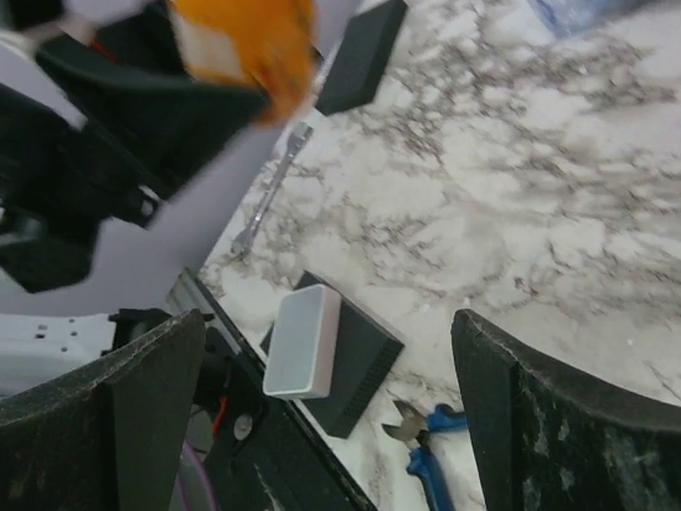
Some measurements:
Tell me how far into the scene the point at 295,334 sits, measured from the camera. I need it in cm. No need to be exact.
Depth: 46 centimetres.
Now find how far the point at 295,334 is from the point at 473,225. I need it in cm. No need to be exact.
Approximately 19 centimetres.
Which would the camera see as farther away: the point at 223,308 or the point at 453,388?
The farther one is the point at 223,308.
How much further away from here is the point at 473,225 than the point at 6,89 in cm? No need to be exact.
By about 13 centimetres.
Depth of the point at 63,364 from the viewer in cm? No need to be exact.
Close to 47 centimetres.
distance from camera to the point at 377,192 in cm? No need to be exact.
54 centimetres, roughly.
